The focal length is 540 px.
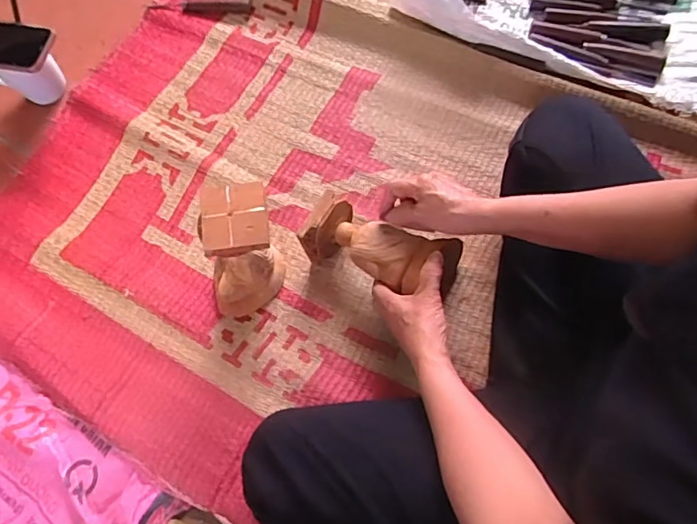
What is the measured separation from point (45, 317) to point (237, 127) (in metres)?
0.380

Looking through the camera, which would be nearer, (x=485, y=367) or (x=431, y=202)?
(x=431, y=202)

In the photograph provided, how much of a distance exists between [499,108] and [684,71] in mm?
255

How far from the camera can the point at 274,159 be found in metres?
0.796

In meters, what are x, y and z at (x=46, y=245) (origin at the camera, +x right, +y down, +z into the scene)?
(-0.428, -0.023, 0.768)

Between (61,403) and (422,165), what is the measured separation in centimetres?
57.1

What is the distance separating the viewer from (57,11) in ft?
3.091

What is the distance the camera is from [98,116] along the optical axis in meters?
0.850

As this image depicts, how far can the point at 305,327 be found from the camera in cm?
69.7

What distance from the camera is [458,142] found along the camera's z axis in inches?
30.36

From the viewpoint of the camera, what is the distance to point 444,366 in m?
0.535

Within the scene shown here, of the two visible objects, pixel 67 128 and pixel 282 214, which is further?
pixel 67 128

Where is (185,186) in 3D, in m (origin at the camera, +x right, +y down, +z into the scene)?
(-0.238, -0.111, 0.795)

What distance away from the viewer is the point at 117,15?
929mm

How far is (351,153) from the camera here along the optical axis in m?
0.790

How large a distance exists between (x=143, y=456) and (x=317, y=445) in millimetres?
257

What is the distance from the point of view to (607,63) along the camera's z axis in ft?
2.520

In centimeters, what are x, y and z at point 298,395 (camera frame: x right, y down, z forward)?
(-6.1, 16.2, 66.2)

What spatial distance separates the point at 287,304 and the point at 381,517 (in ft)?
0.997

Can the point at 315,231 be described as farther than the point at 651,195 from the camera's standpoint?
Yes

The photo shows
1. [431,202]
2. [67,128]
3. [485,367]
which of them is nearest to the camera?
[431,202]

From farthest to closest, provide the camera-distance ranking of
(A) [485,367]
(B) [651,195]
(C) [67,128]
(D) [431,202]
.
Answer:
1. (C) [67,128]
2. (A) [485,367]
3. (D) [431,202]
4. (B) [651,195]

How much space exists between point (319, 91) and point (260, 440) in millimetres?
533
